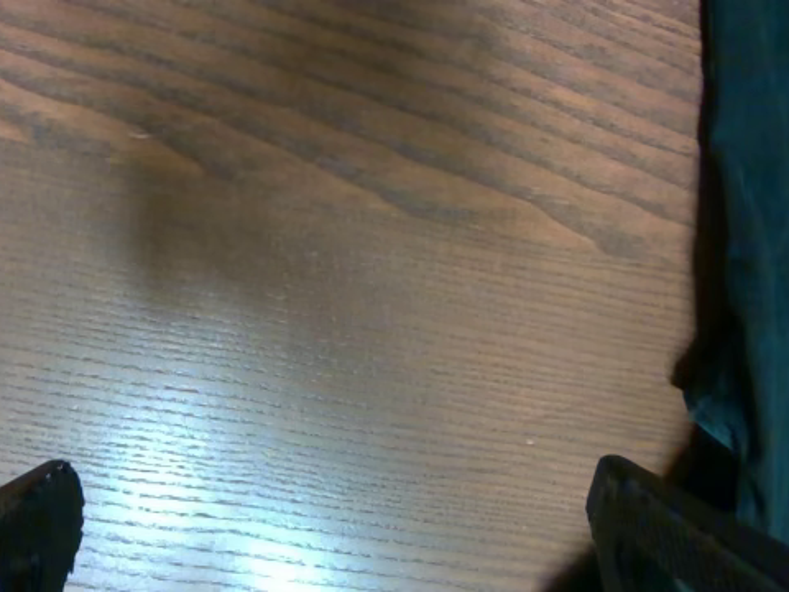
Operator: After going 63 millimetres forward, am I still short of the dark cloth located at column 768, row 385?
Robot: yes
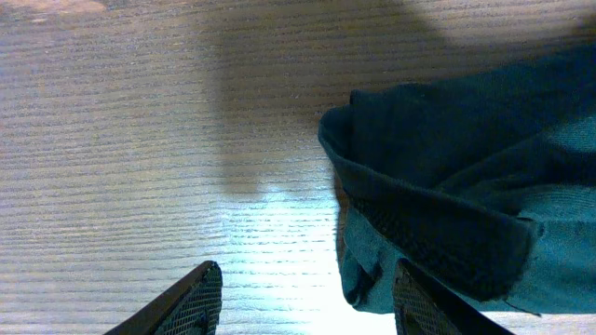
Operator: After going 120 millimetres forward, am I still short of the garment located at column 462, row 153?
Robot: no
